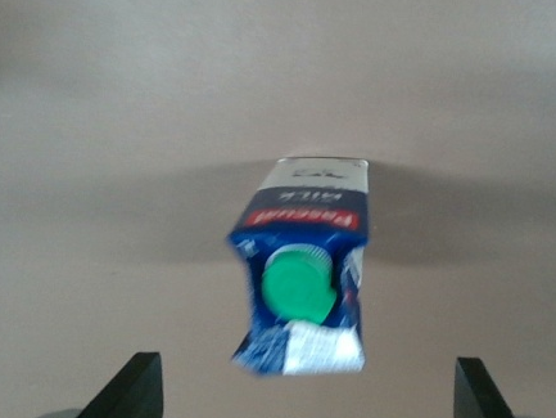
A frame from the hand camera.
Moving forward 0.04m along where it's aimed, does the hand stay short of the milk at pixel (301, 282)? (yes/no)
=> yes
